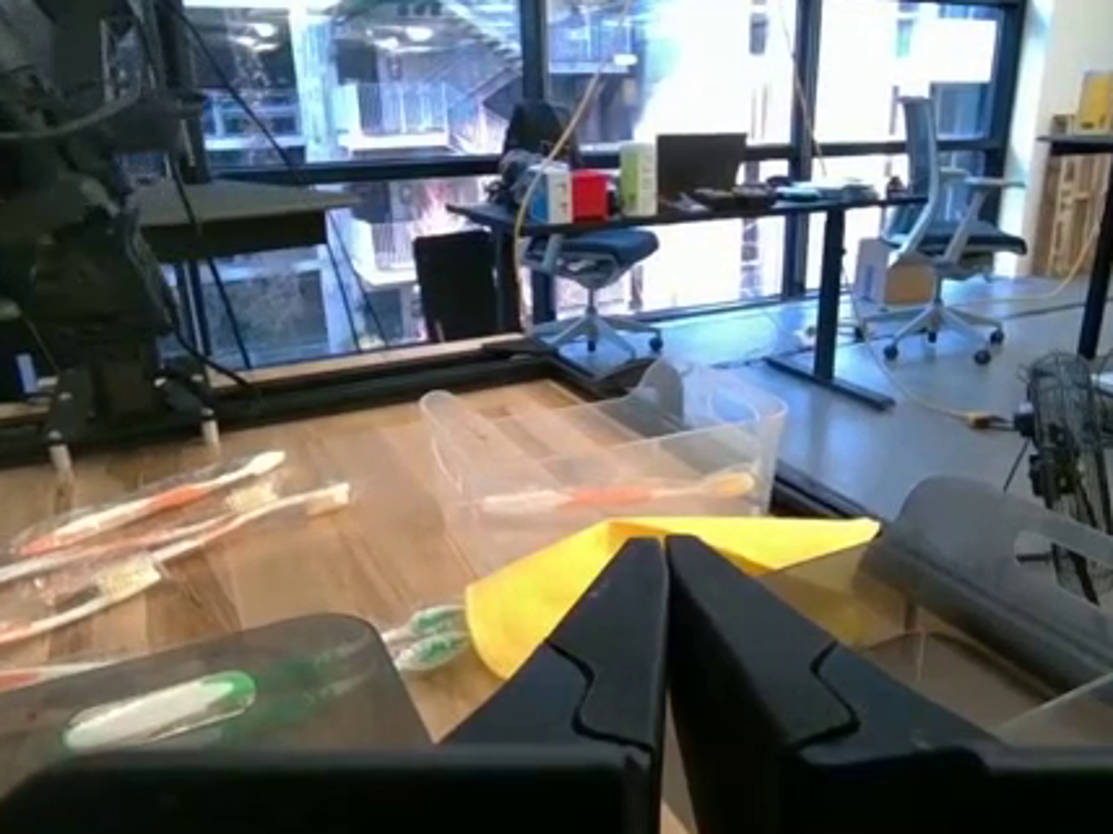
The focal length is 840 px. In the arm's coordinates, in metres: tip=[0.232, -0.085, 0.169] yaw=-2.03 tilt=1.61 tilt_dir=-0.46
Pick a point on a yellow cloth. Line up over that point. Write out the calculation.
Yellow cloth: pixel (521, 598)
Where the gripper would land: below the picture
Offset right in the picture ~ -0.049 m
Offset up in the picture ~ 0.244 m
Picture right, in the arm's axes = (cos(yaw), sin(yaw)) = (cos(-2.03), sin(-2.03)) = (-0.443, -0.896)
Picture up, in the arm's axes = (-sin(yaw), cos(yaw)) = (0.896, -0.443)
Move = offset right * picture right + offset up * picture up = -0.049 * (-0.443, -0.896) + 0.244 * (0.896, -0.443) = (0.240, -0.064) m
Goal = tip + move = (0.232, -0.085) + (0.240, -0.064) = (0.472, -0.149) m
Length of the move = sqrt(0.240**2 + (-0.064)**2) = 0.248 m
Lined up before moving (within 0.02 m)? 0.248 >= 0.02, so no
